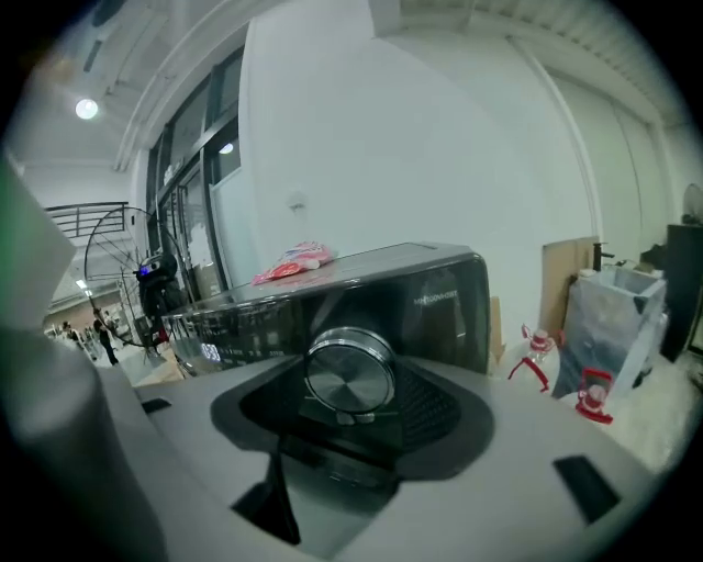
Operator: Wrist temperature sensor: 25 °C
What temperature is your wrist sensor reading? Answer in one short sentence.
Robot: My wrist sensor reads 25 °C.
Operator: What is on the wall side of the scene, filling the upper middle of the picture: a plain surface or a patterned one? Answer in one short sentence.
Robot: It is a plain white wall.
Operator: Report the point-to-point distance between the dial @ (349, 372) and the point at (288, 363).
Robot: approx. 0.037 m
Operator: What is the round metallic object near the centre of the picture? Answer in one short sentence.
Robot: It is a control knob on the front of an appliance.
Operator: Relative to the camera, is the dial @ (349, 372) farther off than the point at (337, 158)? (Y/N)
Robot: N
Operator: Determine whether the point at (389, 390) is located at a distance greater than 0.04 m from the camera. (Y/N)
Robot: Y
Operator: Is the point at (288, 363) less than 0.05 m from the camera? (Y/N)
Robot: N
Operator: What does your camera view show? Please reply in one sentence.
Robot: A fisheye view shows a dark appliance with a round metallic knob and a lit display in front of a white wall, with a pink and red packet on top, plastic jugs with red handles to the right, and a large indoor space with a few people to the left.
